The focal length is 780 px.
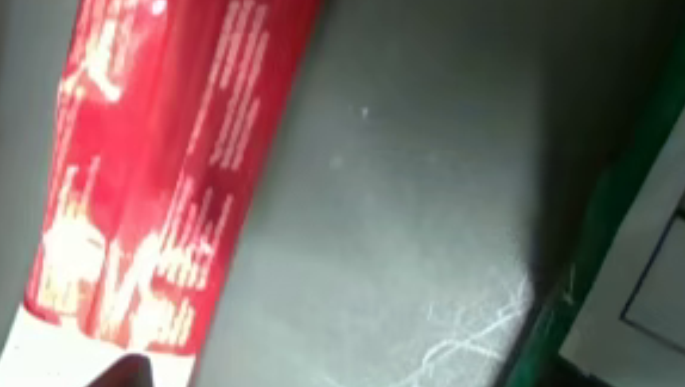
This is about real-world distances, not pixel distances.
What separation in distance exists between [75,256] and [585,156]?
0.07 m

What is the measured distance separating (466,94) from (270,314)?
46mm

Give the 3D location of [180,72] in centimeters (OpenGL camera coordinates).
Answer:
(-2.1, 1.5, -9.8)

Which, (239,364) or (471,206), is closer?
(471,206)

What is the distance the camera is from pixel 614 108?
9.7cm

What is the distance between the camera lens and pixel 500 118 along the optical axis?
0.10 m

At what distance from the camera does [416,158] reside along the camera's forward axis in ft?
0.34

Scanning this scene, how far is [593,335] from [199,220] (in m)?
0.06

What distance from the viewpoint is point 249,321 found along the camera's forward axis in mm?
123

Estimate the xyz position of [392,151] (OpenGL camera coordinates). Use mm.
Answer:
(7, 6, -105)

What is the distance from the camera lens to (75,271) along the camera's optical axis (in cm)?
11.0

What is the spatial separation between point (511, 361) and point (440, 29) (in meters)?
0.05

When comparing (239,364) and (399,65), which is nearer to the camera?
(399,65)

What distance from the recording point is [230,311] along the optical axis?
0.12 meters

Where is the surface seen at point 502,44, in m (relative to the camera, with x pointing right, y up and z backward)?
(0.020, 0.019, -0.098)

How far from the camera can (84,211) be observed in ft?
0.35

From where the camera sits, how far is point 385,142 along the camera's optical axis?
4.15 inches

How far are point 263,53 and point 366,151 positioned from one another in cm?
1.9

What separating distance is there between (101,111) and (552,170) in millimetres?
59

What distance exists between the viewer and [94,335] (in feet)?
0.38
